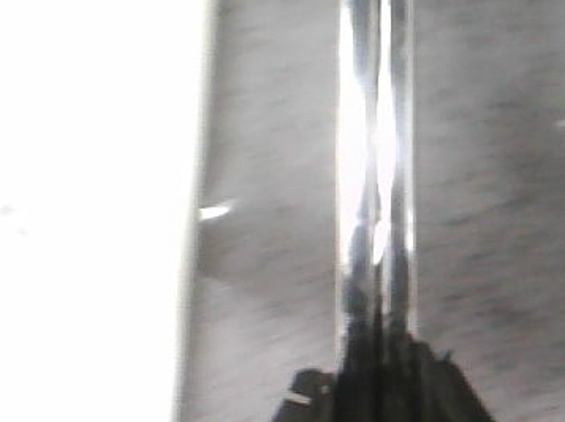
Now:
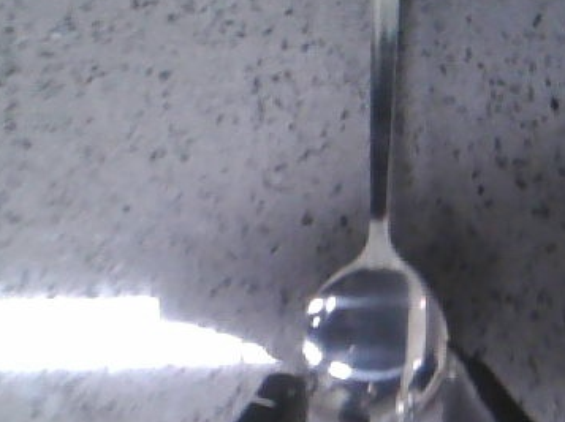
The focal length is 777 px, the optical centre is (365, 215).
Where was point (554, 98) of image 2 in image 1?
out of view
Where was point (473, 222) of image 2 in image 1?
out of view
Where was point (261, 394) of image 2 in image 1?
on the gripper
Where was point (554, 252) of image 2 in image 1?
out of view
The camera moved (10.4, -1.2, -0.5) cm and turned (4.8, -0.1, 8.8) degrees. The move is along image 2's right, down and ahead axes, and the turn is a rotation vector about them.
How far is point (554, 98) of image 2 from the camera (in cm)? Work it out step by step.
In image 1: out of view, so can't triangulate
Depth by eye ~ 19.1 cm
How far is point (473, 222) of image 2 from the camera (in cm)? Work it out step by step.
In image 1: out of view, so can't triangulate
Depth by eye ~ 19.2 cm
